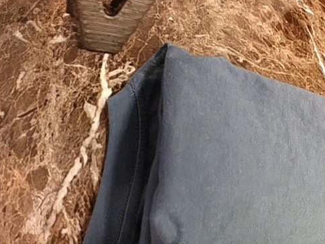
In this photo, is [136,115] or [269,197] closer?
[269,197]

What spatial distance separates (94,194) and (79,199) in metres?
0.010

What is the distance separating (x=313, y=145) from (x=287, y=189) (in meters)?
0.039

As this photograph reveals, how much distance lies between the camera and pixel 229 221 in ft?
0.363

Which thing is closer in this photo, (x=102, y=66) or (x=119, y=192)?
(x=119, y=192)

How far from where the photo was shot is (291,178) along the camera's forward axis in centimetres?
12.2

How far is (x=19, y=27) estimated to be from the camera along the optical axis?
17.4 centimetres

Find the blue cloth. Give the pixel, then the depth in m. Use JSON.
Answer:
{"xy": [259, 172], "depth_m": 0.122}

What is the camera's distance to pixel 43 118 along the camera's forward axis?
0.149m

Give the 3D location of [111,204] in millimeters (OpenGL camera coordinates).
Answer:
(-31, -49, -130)

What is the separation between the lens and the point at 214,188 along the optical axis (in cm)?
11.9

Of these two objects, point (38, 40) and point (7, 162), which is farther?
point (38, 40)

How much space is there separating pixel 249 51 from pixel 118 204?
0.167 m

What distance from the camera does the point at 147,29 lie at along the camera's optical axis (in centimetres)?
18.6

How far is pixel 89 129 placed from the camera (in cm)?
15.0

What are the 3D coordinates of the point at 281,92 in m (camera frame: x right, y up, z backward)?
(0.084, 0.022, -0.146)

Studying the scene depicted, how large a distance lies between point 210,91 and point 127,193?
8.2 cm

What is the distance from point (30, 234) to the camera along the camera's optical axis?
0.120m
